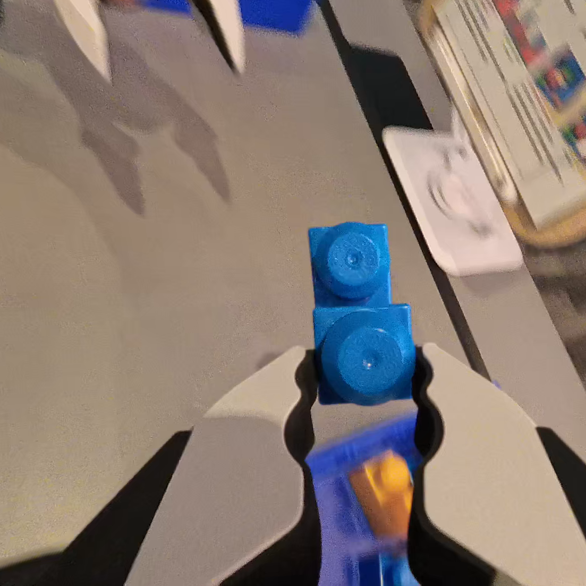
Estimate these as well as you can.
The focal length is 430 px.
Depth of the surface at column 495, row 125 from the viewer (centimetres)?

44.0

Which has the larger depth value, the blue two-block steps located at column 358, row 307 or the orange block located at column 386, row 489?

orange block

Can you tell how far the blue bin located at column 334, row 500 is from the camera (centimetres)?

34.8

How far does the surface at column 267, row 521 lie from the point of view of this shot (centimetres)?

6.9

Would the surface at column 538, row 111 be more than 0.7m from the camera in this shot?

no

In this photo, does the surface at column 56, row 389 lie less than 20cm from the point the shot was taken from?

no

